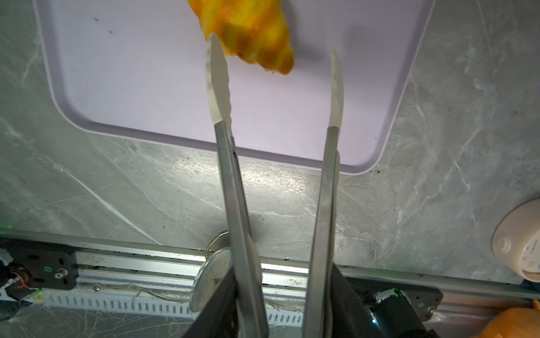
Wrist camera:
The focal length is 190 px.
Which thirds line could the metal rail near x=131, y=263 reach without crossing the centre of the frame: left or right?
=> Left
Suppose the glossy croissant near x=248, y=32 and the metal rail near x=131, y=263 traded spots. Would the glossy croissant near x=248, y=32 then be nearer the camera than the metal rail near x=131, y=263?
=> No
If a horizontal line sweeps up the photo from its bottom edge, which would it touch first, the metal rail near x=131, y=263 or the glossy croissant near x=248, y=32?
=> The metal rail
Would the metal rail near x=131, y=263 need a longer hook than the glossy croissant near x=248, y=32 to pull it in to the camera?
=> Yes
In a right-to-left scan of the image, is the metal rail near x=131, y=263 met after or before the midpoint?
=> After
